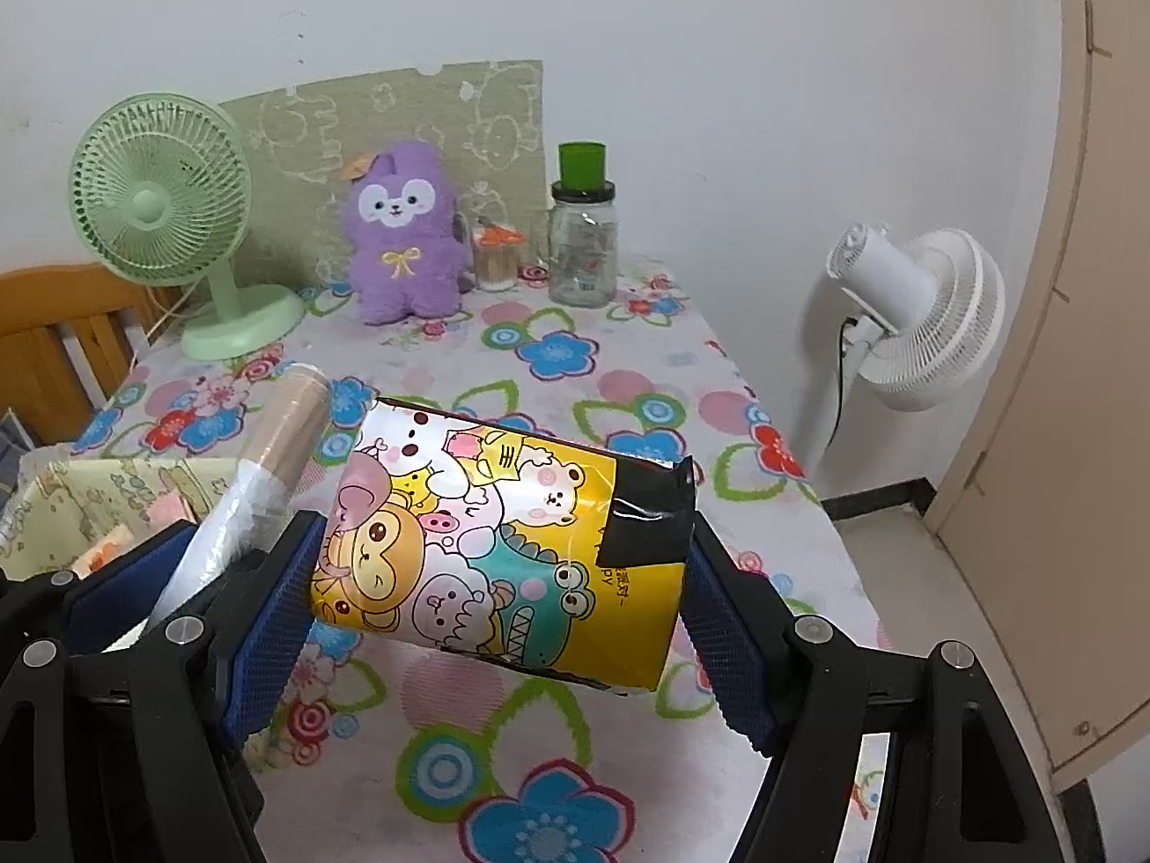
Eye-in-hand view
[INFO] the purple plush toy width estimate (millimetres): 124
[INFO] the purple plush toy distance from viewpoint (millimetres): 593
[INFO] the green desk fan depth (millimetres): 429
